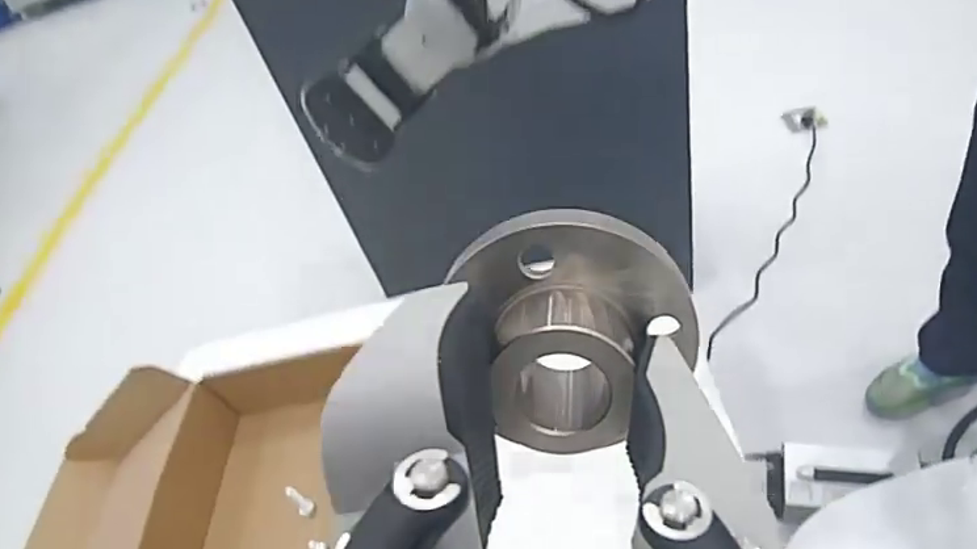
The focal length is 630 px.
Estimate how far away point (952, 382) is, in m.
1.248
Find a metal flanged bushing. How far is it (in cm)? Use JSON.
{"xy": [575, 290], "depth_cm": 12.8}
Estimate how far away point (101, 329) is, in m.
1.980
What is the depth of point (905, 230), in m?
1.663
